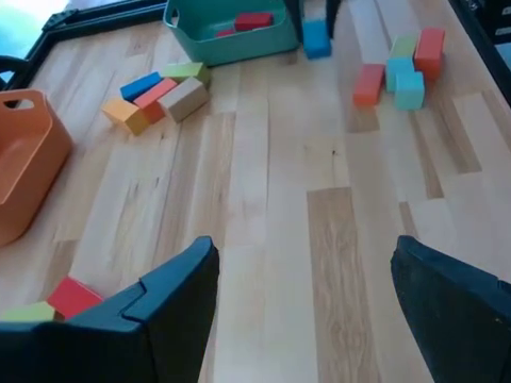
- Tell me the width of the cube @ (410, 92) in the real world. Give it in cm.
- Around 3.1 centimetres.
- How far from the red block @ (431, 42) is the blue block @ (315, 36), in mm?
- Around 149 millimetres.
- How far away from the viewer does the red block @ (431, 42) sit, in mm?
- Around 428 millimetres.
